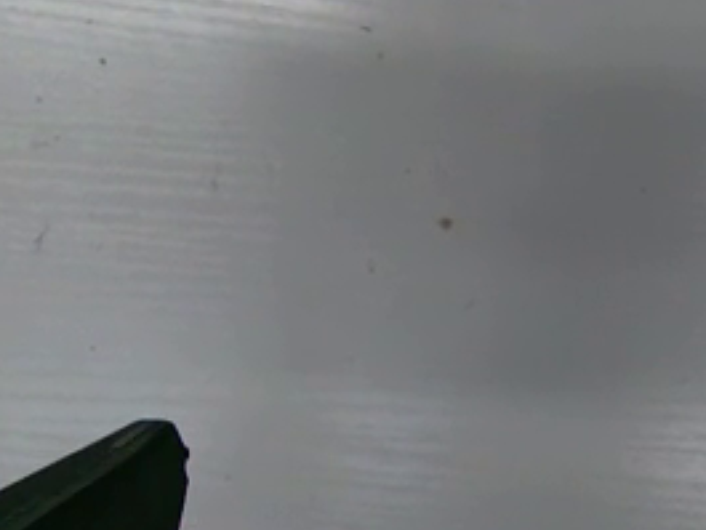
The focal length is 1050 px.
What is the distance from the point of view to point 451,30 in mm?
279

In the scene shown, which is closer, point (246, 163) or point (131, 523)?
point (131, 523)

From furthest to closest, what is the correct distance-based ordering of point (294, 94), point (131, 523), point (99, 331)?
point (99, 331) → point (294, 94) → point (131, 523)

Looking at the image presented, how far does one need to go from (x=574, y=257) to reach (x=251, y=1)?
11.1cm

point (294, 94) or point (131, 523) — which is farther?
point (294, 94)

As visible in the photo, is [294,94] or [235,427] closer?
[294,94]

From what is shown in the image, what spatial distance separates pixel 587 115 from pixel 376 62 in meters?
0.06

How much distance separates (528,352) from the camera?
11.92 inches

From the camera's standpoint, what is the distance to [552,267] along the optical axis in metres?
0.30

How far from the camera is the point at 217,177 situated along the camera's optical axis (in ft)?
0.96

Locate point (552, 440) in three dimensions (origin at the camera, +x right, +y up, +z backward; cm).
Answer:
(6.1, -5.3, -31.0)

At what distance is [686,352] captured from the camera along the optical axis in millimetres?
301

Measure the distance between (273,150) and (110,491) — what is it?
17.4cm

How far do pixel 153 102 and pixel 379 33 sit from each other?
0.204 feet

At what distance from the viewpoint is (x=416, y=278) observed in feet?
0.98

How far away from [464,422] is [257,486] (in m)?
0.07

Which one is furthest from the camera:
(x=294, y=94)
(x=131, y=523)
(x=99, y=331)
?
(x=99, y=331)

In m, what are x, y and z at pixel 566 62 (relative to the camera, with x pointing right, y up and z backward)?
(0.057, 0.054, -0.280)

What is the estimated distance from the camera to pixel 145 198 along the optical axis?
0.967 ft

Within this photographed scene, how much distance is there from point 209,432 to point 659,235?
0.14 metres

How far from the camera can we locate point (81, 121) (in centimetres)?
29.0

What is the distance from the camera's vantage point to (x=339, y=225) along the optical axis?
295 millimetres

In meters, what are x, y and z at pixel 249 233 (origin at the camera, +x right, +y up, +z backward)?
(-0.028, 0.008, -0.296)
